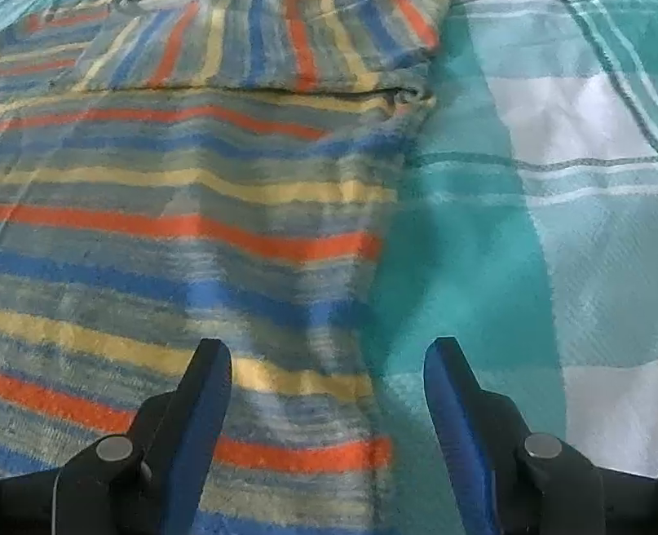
The estimated depth of the spot at (x=258, y=86) from the camera is 26.1 cm.
The estimated depth of the spot at (x=557, y=247) from the camera is 17.5 cm.
The estimated depth of the spot at (x=115, y=529) from the camera is 5.8 cm.
The estimated depth of the spot at (x=491, y=318) from the camera is 16.5 cm.
The estimated depth of the spot at (x=461, y=130) from the camera is 22.6 cm.
The estimated depth of the spot at (x=401, y=479) from the camera is 13.6 cm.
